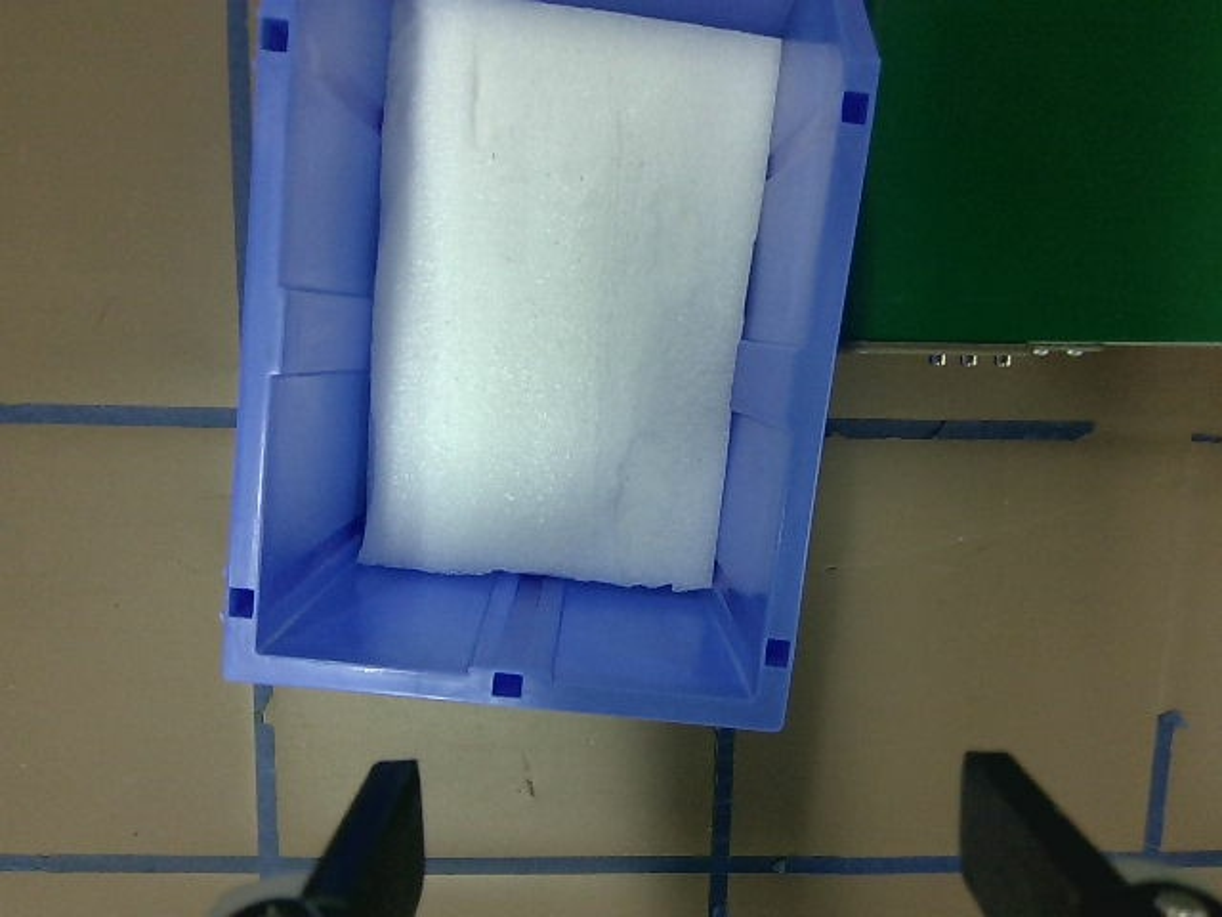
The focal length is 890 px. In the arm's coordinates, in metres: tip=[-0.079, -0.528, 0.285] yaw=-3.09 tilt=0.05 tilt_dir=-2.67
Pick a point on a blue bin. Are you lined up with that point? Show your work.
Blue bin: at (316, 619)
Going straight down, the gripper lands at: (622, 533)
Gap right in the image ≈ -0.123 m
Gap up in the image ≈ -0.019 m
Image right, in the arm's axes = (cos(yaw), sin(yaw)) = (cos(-3.09), sin(-3.09)) = (-0.999, -0.052)
Image up, in the arm's axes = (-sin(yaw), cos(yaw)) = (0.052, -0.999)
Move = gap right · image right + gap up · image up = -0.123 · (-0.999, -0.052) + (-0.019) · (0.052, -0.999) = (0.122, 0.025) m
Target = tip + move = (-0.079, -0.528) + (0.122, 0.025) = (0.043, -0.503) m
Distance to move = √(0.122² + 0.025²) = 0.125 m
Lined up (within 0.02 m)? 0.125 ≥ 0.02, so no
